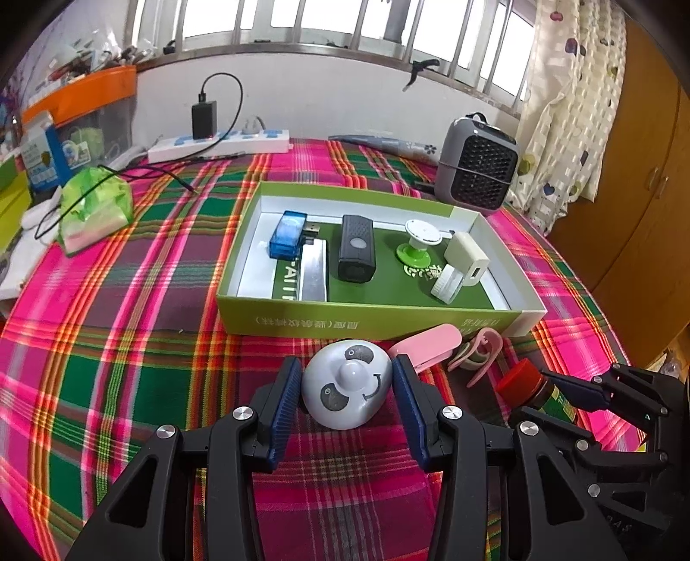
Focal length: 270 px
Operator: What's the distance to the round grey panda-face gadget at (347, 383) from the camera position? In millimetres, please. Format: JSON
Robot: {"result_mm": 105}
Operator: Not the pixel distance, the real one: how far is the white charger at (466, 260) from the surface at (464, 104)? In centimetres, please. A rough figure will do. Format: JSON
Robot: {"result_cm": 66}
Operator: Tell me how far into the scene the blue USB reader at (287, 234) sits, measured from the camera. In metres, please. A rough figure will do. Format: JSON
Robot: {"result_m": 0.21}
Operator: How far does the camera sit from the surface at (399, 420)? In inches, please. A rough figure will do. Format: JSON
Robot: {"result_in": 5}
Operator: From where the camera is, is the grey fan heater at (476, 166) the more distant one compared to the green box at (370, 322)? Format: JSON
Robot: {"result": true}
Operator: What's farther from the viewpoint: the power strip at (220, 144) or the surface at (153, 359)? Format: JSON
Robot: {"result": "power strip at (220, 144)"}
